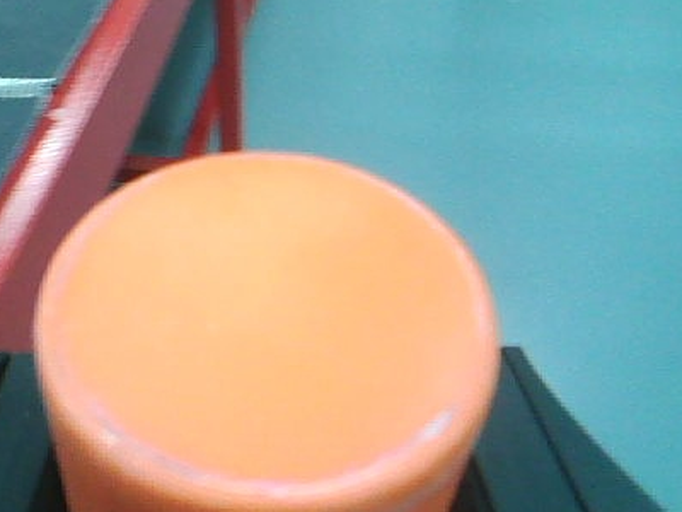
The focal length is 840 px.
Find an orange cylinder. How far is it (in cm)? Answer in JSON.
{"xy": [265, 323], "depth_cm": 8.8}
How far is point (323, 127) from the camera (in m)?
1.818
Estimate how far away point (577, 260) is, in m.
1.507
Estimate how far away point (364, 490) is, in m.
0.075
